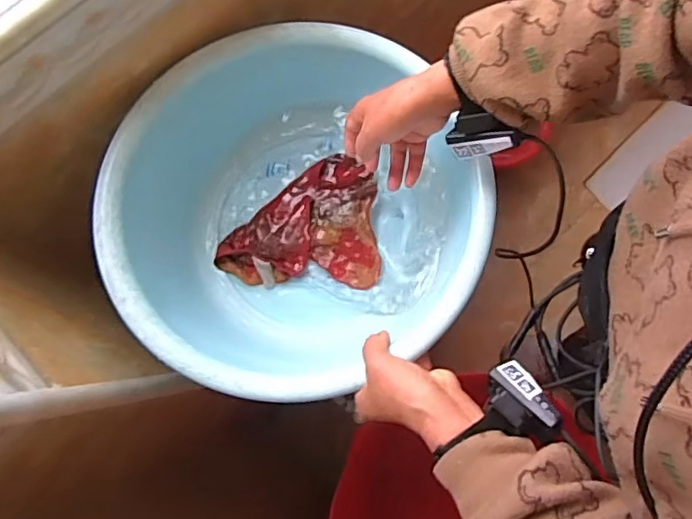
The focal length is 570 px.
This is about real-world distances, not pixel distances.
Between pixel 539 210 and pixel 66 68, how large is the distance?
1033 millimetres

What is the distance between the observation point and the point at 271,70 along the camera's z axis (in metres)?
0.70

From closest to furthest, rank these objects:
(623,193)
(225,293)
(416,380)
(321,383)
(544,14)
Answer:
(544,14), (416,380), (321,383), (225,293), (623,193)

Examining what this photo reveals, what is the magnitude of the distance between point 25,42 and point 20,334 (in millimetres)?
238

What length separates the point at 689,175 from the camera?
0.33 meters

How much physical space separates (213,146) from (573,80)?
1.515ft

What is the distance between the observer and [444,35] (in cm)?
93.1

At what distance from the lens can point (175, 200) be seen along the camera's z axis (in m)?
0.71

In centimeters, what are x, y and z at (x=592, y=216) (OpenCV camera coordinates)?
(60.2, -10.6, 129.1)

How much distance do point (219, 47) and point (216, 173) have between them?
16.8 cm

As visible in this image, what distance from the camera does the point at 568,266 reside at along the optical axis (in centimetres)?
130.1

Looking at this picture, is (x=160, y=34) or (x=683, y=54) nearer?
(x=683, y=54)

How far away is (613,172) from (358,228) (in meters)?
0.87

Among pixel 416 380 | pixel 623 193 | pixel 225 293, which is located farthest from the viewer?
pixel 623 193

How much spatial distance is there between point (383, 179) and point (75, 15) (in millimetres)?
335

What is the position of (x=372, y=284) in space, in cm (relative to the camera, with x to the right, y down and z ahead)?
(3.6, 2.6, 67.7)

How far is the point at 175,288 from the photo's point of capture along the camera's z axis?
67.7 centimetres

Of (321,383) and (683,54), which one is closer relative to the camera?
(683,54)

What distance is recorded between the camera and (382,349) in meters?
0.52

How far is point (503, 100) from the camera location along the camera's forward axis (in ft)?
1.40

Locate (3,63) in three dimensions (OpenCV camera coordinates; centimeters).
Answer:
(-26.3, -15.9, 49.2)

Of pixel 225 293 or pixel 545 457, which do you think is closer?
pixel 545 457

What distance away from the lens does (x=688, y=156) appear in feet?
1.07
